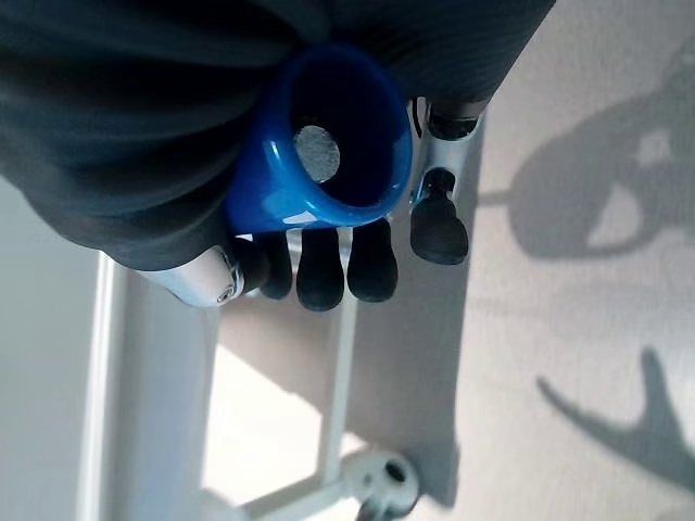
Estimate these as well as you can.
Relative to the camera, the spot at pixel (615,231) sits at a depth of 0.454m.
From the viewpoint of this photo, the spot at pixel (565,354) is 0.487m away.
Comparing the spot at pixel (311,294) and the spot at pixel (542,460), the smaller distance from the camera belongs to the spot at pixel (311,294).
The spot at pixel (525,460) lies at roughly 0.515m from the camera.
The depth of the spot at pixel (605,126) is 0.462m.
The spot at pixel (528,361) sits 0.519m from the camera.
